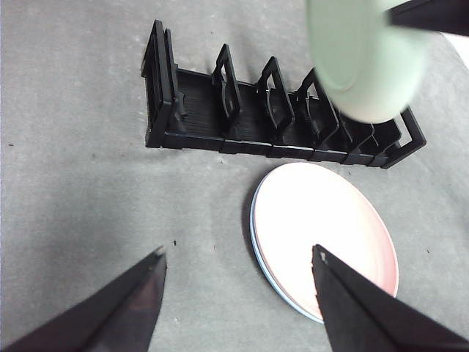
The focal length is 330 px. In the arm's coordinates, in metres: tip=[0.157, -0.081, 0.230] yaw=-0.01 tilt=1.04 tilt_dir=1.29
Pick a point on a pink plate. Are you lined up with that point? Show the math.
Pink plate: pixel (305, 207)
Going straight down, the gripper lands at: (137, 346)
Gap right in the picture ≈ 0.185 m
Gap up in the picture ≈ 0.174 m
Picture right, in the arm's axes = (cos(yaw), sin(yaw)) = (cos(-0.01), sin(-0.01)) = (1.000, -0.010)
Picture up, in the arm's axes = (-sin(yaw), cos(yaw)) = (0.010, 1.000)
Move = gap right × picture right + gap up × picture up = 0.185 × (1.000, -0.010) + 0.174 × (0.010, 1.000) = (0.187, 0.172) m
New position = tip + move = (0.157, -0.081) + (0.187, 0.172) = (0.344, 0.091) m
Length of the move = √(0.187² + 0.172²) = 0.254 m
Lined up (within 0.02 m)? 0.254 ≥ 0.02, so no
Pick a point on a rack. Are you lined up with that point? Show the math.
Rack: pixel (214, 111)
Going straight down, the gripper lands at: (137, 346)
Gap right in the picture ≈ 0.046 m
Gap up in the picture ≈ 0.277 m
Picture right, in the arm's axes = (cos(yaw), sin(yaw)) = (cos(-0.01), sin(-0.01)) = (1.000, -0.010)
Picture up, in the arm's axes = (-sin(yaw), cos(yaw)) = (0.010, 1.000)
Move = gap right × picture right + gap up × picture up = 0.046 × (1.000, -0.010) + 0.277 × (0.010, 1.000) = (0.049, 0.277) m
New position = tip + move = (0.157, -0.081) + (0.049, 0.277) = (0.206, 0.196) m
Length of the move = √(0.049² + 0.277²) = 0.281 m
Lined up (within 0.02 m)? 0.281 ≥ 0.02, so no
